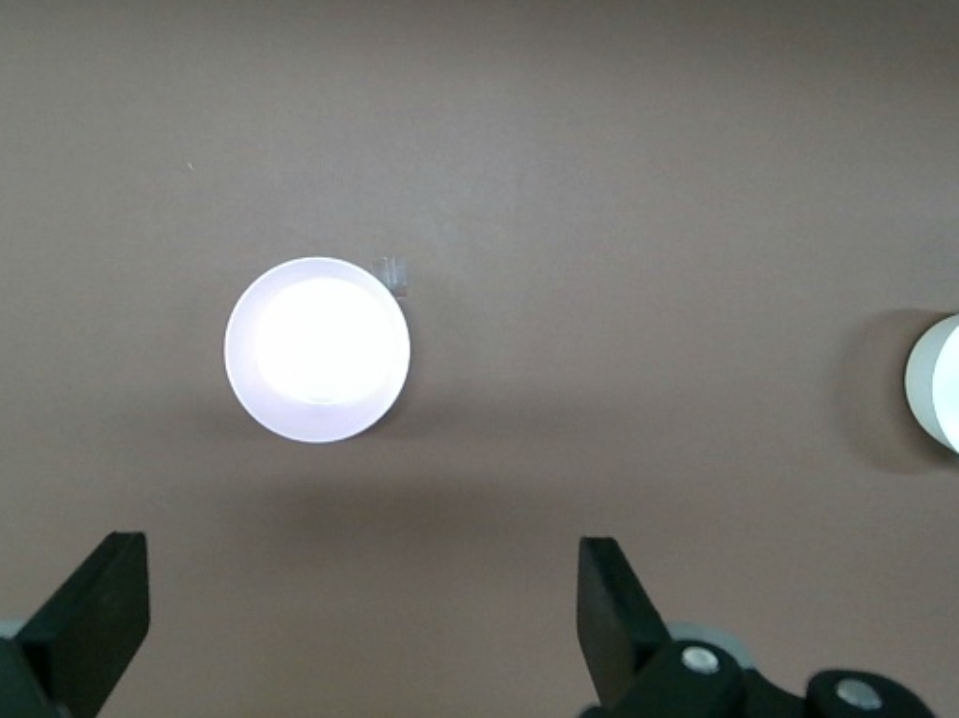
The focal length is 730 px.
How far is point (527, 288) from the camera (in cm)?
51.9
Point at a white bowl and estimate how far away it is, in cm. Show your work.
Pixel: (316, 331)
Edge pixels: (251, 415), (382, 285)
Apparent size = √((382 − 251)² + (415 − 285)²) = 185 px
True size ≈ 12.1 cm
Depth = focal length × true size ÷ apparent size = 730 × 12.1 ÷ 185 = 47.7 cm
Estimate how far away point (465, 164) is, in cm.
52.0
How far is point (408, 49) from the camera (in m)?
0.52
